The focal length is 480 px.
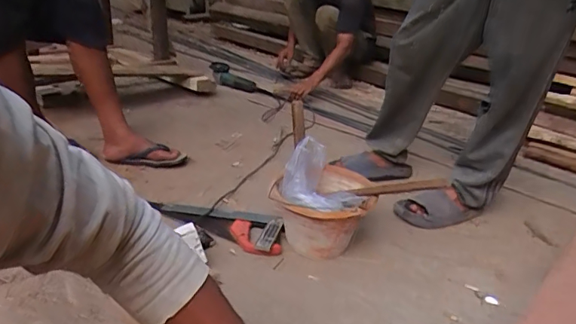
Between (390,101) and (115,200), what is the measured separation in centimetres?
116.3

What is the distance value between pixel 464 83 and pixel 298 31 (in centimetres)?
89.7

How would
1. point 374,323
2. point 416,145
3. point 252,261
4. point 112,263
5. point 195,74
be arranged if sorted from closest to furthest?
point 112,263 < point 374,323 < point 252,261 < point 416,145 < point 195,74

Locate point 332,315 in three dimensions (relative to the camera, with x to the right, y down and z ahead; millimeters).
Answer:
(93, 319, 990)

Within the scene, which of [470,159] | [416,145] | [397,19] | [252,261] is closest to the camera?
[252,261]

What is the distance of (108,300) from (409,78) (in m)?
0.914

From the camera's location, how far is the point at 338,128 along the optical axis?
2020 mm

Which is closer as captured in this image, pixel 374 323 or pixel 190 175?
pixel 374 323

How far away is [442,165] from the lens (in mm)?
1709

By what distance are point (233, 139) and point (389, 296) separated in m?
0.981

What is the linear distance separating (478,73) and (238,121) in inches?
45.56

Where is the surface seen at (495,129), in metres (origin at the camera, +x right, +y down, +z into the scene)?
(0.571, -0.090, 1.309)

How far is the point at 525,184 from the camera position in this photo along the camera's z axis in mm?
1625

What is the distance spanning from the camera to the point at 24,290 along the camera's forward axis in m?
0.995

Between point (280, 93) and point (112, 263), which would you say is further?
point (280, 93)

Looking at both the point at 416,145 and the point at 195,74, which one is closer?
the point at 416,145

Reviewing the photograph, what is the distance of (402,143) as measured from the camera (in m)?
1.449

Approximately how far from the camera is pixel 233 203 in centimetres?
133.5

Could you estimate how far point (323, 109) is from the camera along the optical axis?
216.2 centimetres

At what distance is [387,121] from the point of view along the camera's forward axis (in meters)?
1.470

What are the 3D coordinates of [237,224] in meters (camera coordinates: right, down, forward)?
(-0.131, 0.161, 1.230)

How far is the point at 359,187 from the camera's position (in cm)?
118.8

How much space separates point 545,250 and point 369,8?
62.08 inches
